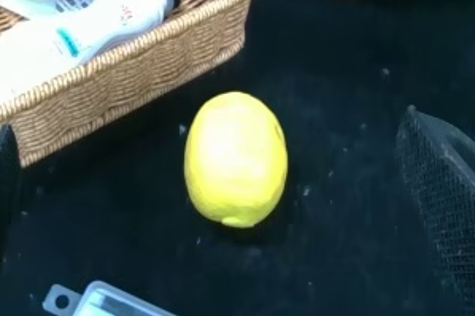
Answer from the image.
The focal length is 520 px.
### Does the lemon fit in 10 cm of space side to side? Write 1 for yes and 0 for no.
1

